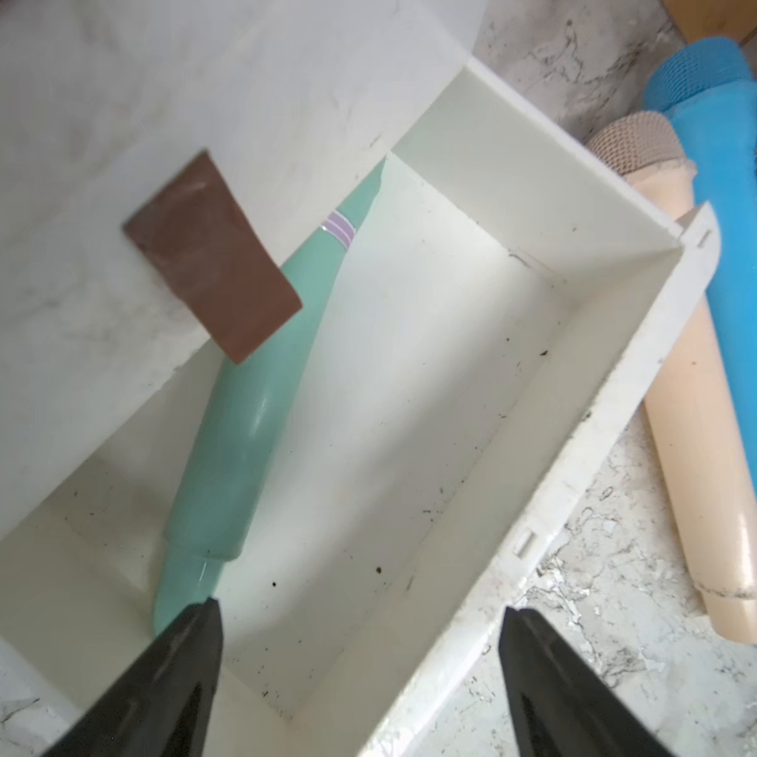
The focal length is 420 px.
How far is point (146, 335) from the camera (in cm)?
10.6
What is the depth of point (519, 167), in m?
0.166
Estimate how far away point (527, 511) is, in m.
0.129
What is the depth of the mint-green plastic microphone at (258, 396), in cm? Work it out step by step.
Real span: about 3.1 cm
Edge pixels: (216, 380), (290, 408)
Span in the image = sqrt((290 - 216)^2 + (408 - 380)^2) = 79 px
Depth = focal length * real span / span in the image = 420 * 3.1 / 79 = 16.5 cm
